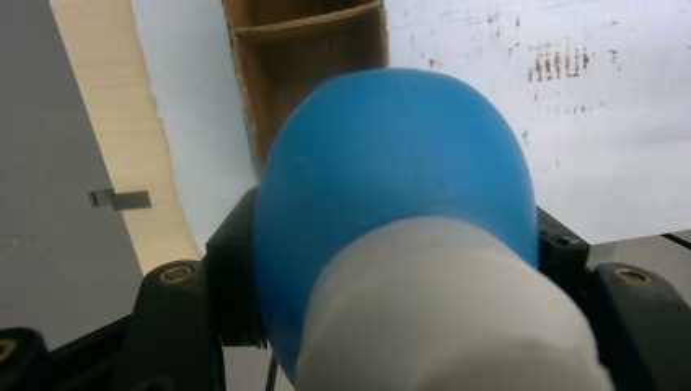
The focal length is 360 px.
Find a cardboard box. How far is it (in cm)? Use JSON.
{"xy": [300, 49], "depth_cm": 37.5}
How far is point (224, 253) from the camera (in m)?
0.090
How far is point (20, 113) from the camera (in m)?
1.002
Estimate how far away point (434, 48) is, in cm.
38.6
